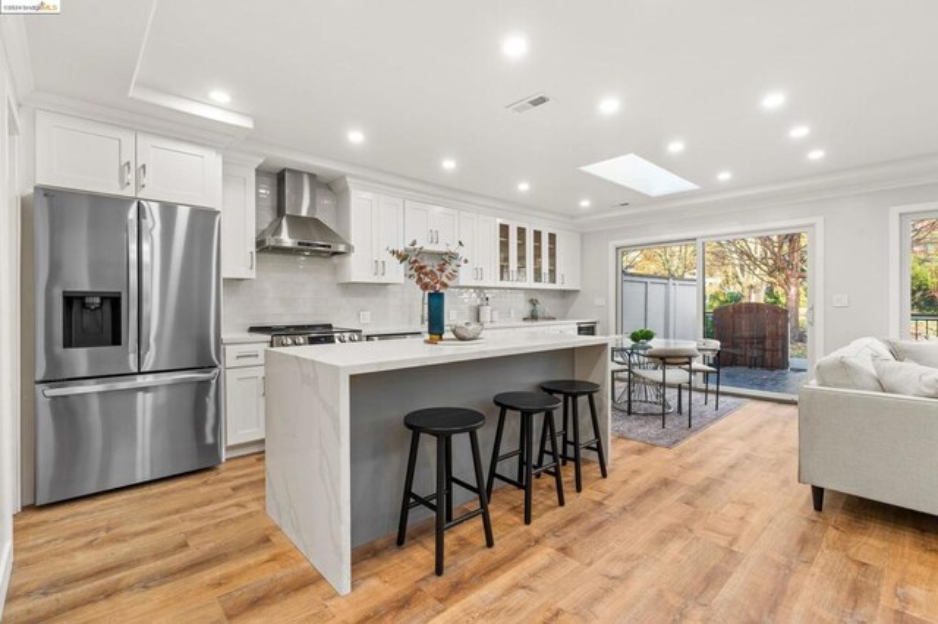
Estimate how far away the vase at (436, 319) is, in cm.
268.2
